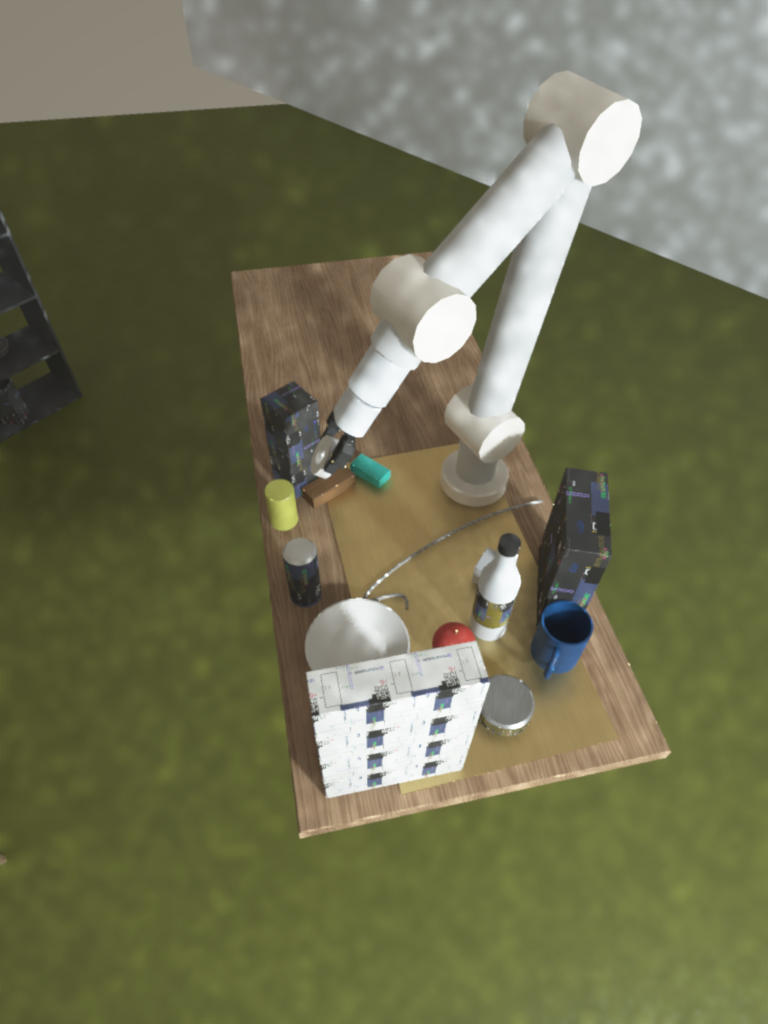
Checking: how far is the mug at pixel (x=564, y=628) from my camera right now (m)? 1.08 meters
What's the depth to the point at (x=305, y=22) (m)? 4.11 meters
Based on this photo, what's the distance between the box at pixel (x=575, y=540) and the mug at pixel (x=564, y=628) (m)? 0.20 meters
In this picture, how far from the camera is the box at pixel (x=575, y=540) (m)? 0.95 meters
